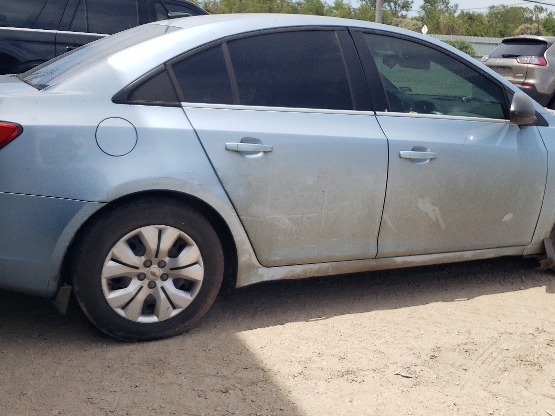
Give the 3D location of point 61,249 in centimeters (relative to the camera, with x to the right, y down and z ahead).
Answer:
(-100, 19, 323)

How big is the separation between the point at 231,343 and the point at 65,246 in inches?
38.0

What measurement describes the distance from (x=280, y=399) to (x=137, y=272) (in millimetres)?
928

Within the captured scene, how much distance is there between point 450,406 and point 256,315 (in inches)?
52.0

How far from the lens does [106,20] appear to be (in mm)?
8620

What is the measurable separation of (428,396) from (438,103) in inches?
72.9

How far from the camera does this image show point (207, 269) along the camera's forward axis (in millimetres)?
3510

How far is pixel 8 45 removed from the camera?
8.15 m

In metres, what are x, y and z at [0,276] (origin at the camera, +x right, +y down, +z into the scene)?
(-1.28, 0.32, 3.23)

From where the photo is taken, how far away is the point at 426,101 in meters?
4.14

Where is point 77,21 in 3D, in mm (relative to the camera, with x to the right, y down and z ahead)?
(-2424, -2262, 8428)

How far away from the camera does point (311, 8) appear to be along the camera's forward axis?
70323 mm

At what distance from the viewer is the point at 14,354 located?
332 centimetres

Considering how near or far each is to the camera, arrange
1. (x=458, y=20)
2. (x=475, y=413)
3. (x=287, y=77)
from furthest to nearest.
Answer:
(x=458, y=20) → (x=287, y=77) → (x=475, y=413)

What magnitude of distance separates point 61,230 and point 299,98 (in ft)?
4.64

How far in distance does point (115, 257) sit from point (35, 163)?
1.85 feet

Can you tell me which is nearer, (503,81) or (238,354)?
(238,354)

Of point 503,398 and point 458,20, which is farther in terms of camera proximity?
point 458,20

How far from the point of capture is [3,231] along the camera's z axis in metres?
3.16

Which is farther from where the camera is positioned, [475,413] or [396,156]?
[396,156]

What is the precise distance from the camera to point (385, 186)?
3.85 m

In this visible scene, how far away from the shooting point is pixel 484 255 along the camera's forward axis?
433 centimetres

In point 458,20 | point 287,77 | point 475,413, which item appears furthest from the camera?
point 458,20
